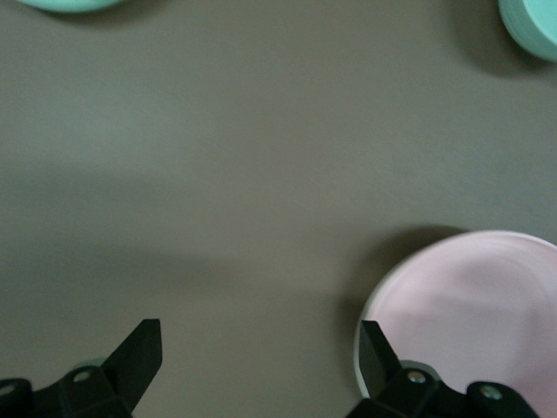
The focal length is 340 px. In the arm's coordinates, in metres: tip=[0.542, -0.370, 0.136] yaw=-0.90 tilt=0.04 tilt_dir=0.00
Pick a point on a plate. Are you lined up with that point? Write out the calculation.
Plate: pixel (466, 308)
Where the gripper would land: (266, 271)
Gap right in the picture ≈ 0.180 m
Gap up in the picture ≈ -0.036 m
Picture right, in the arm's axes = (cos(yaw), sin(yaw)) = (cos(-0.90), sin(-0.90)) = (0.622, -0.783)
Picture up, in the arm's axes = (-sin(yaw), cos(yaw)) = (0.783, 0.622)
Move = gap right · picture right + gap up · picture up = 0.180 · (0.622, -0.783) + (-0.036) · (0.783, 0.622) = (0.084, -0.163) m
Target = tip + move = (0.542, -0.370) + (0.084, -0.163) = (0.626, -0.533) m
Length of the move = √(0.084² + (-0.163)²) = 0.183 m
Lined up (within 0.02 m)? 0.183 ≥ 0.02, so no
